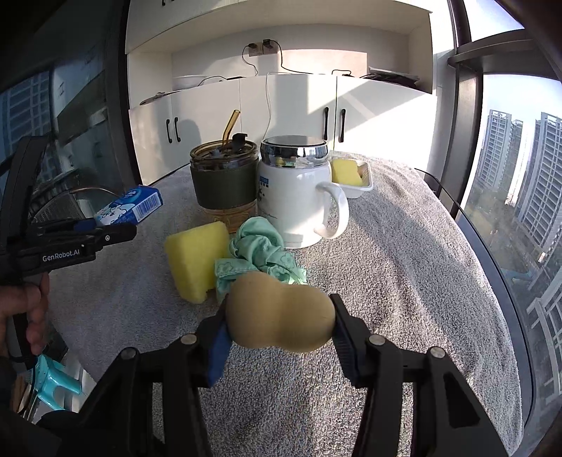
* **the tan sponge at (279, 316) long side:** 5.0 cm
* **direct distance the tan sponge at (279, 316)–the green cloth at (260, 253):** 8.6 cm
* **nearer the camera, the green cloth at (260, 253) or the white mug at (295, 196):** The green cloth
